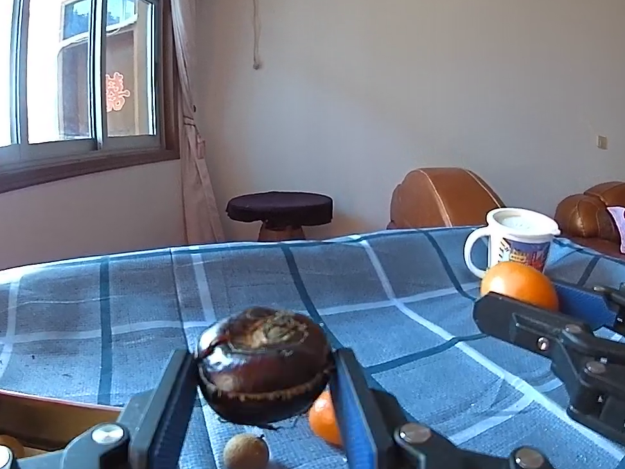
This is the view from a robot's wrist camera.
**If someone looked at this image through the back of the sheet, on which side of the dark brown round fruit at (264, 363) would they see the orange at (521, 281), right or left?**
left

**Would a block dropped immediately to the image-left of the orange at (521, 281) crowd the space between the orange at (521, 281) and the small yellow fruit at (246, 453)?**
yes

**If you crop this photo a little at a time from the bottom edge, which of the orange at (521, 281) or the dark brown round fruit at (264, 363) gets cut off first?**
the dark brown round fruit

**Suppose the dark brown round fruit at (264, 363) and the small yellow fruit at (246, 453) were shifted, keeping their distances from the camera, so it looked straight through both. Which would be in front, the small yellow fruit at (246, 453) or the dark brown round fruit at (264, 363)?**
the dark brown round fruit

